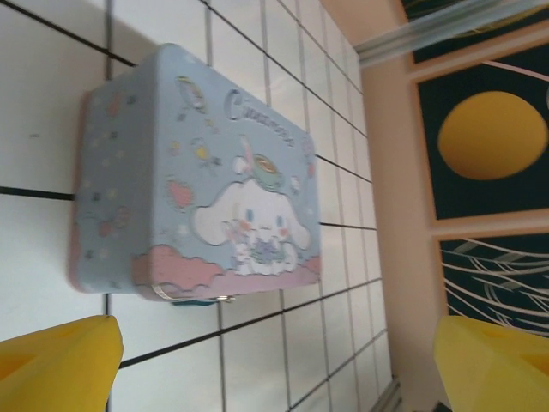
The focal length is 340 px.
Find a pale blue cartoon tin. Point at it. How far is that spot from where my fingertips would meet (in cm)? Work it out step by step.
Where the fingertips would meet: at (277, 331), depth: about 9.4 cm
Pale blue cartoon tin: at (197, 205), depth: about 17.3 cm
Forward = object depth - fingertip depth = 17.3 - 9.4 = 7.9 cm
Right of the fingertips: about -4.0 cm
Down from the fingertips: about -3.5 cm
Distance = sqrt(forward^2 + right^2 + down^2) = sqrt(7.9^2 + (-4.0)^2 + (-3.5)^2) = 9.5 cm
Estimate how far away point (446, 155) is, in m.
0.70
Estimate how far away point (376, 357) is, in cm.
60.2
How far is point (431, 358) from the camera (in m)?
0.68
